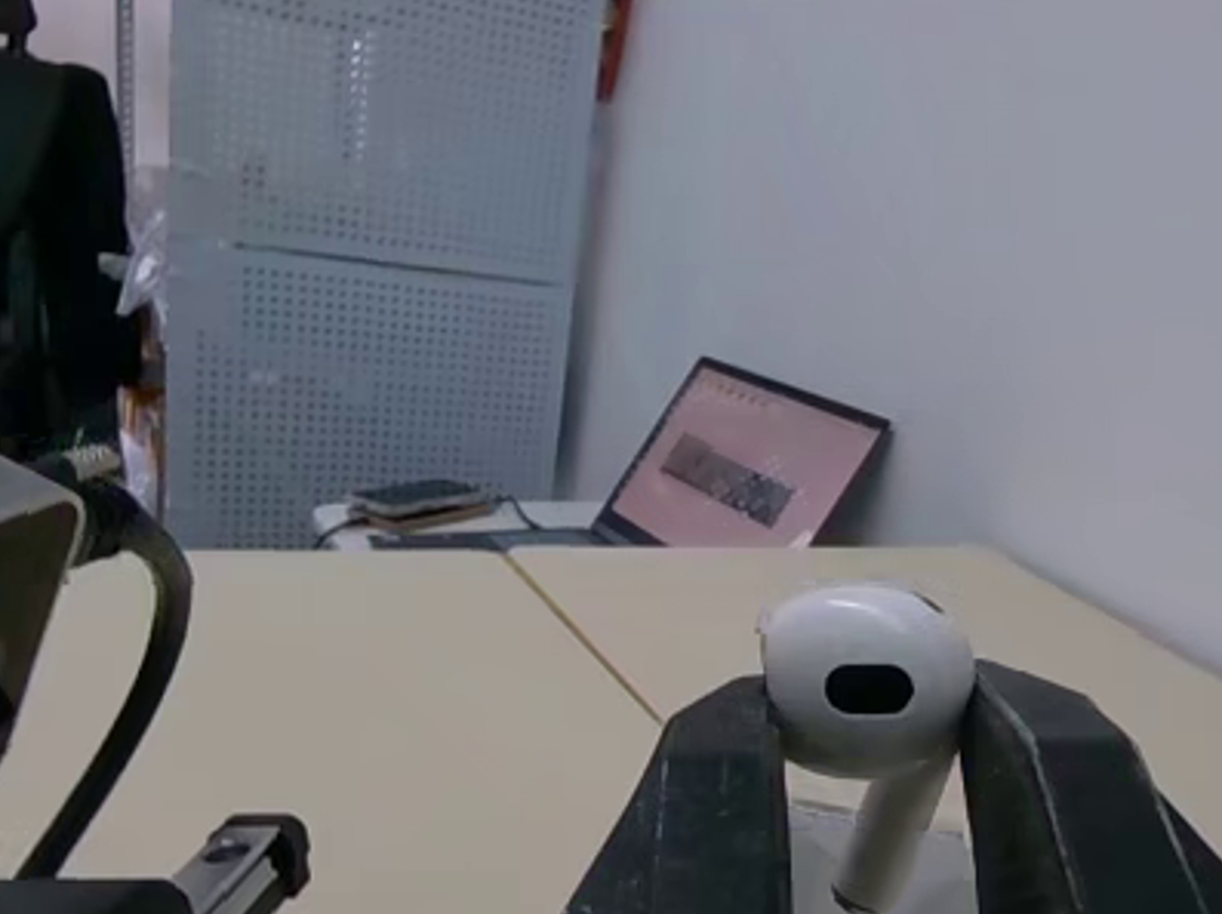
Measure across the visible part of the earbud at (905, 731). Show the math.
True size ≈ 1.3 cm
Endpoints: (807, 765), (961, 713)
Size in the image = √((961 - 807)² + (765 - 713)²) = 163 px
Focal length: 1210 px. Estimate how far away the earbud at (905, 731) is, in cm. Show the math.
Distance from the camera = focal length · true size / size in the image = 1210 · 1.3 / 163 = 9.7 cm
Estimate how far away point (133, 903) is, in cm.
14.0
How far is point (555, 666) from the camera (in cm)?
59.0
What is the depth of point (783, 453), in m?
1.067
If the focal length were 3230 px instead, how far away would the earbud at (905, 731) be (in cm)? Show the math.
Distance from the camera = focal length · true size / size in the image = 3230 · 1.3 / 163 = 25.8 cm
